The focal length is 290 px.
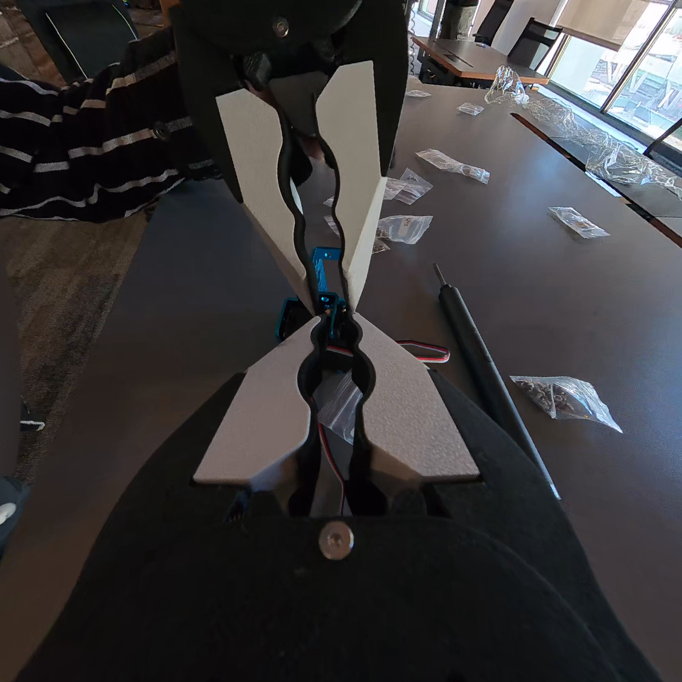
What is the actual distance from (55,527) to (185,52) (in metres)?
0.21

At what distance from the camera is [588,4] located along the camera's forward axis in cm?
318.1

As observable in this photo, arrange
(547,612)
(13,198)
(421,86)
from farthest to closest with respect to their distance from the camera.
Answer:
(421,86) → (13,198) → (547,612)

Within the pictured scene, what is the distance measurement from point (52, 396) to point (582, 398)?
5.657 feet

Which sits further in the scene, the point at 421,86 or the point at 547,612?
the point at 421,86

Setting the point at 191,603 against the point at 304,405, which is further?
the point at 304,405

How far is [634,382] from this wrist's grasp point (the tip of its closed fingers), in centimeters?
23.2

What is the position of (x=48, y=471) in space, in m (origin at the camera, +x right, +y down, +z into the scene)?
(-0.147, 0.066, 0.144)

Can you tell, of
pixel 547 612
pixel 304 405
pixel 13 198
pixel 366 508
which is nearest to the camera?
pixel 547 612

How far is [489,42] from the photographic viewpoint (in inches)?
152.94

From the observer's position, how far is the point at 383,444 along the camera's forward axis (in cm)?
7.1

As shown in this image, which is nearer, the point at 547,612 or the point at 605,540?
the point at 547,612

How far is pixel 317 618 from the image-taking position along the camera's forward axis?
42 mm

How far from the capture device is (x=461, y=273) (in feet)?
0.88

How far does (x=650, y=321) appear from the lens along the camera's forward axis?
10.00 inches

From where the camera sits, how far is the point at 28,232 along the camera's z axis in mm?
1766

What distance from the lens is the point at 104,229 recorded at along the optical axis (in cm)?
184.1

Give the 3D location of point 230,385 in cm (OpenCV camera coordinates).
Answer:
(-3.5, 1.4, 9.0)

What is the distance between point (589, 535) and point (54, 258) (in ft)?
7.95

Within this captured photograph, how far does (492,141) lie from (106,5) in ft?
6.29

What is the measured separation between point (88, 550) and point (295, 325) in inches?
5.44

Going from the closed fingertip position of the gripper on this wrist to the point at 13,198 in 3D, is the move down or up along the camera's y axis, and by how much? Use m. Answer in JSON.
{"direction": "up", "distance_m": 0.111}

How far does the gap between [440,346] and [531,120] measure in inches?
25.46

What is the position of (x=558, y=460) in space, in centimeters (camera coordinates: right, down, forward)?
(13.1, 7.2, 17.3)

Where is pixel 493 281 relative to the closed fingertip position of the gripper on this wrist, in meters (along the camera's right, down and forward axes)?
(0.143, -0.042, 0.113)

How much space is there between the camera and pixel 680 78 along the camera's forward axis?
267.3 centimetres

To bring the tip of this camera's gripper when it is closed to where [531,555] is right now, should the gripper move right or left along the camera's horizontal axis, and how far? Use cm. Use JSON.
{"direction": "right", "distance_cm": 3.6}
